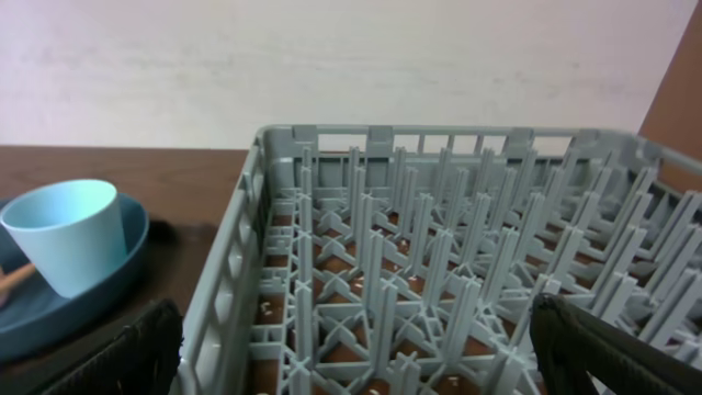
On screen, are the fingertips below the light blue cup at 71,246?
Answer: Yes.
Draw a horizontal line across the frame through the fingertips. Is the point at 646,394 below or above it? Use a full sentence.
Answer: In the frame, the point at 646,394 is below the fingertips.
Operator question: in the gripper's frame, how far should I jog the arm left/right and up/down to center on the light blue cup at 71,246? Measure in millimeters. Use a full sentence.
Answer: To center the light blue cup at 71,246 on the tool axis, the gripper moves 213 mm to the left and 77 mm down.
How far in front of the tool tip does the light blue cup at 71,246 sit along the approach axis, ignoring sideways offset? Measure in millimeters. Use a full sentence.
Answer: The light blue cup at 71,246 lies ahead of the gripper tips, along the gripper axis, by 157 mm.
